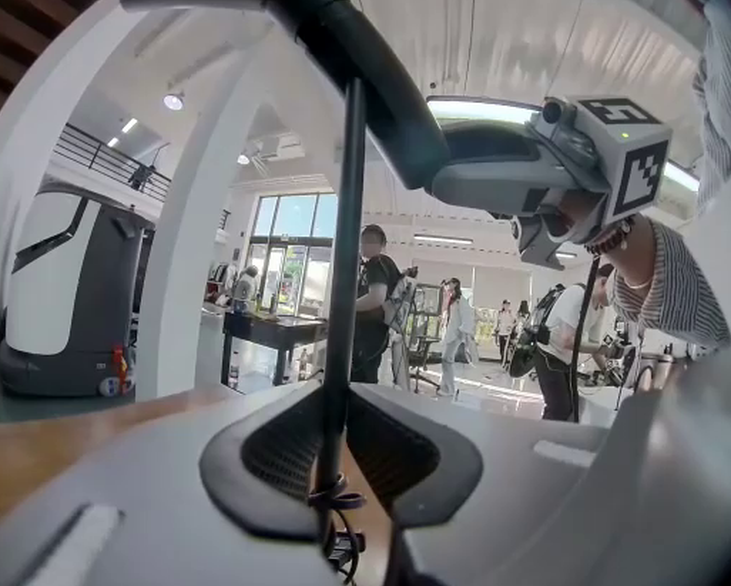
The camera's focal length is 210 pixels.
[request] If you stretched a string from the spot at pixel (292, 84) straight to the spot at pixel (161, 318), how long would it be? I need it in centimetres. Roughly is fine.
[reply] Approximately 200 centimetres.
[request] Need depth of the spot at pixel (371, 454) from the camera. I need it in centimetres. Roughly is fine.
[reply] It's 9 centimetres away.
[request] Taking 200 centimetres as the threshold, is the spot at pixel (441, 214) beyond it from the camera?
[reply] yes
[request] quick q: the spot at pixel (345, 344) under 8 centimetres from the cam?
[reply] no
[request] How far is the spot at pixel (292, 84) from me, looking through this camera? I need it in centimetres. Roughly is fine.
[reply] Maybe 128 centimetres.
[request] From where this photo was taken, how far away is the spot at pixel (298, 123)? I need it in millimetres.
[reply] Somewhere near 1675 millimetres.
